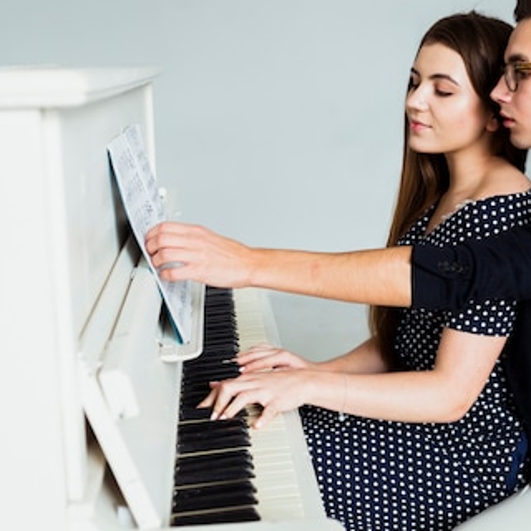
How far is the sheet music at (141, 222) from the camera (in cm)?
150.0
